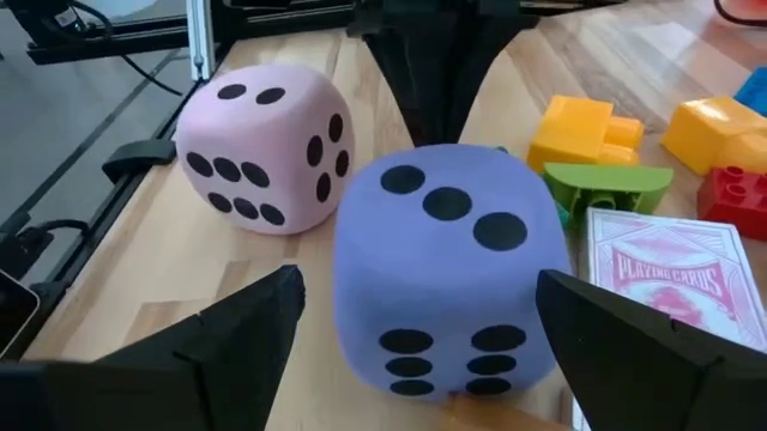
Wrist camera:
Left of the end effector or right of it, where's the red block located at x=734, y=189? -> right
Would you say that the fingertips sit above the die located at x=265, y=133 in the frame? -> no
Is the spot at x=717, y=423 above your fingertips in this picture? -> no
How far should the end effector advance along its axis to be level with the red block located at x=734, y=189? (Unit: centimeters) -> 10.0 cm
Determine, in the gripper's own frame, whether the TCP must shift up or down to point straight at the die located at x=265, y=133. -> up
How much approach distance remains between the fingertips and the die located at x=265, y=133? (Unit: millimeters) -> 100 mm
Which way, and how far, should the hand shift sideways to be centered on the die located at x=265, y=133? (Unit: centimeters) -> 7.0 cm to the left
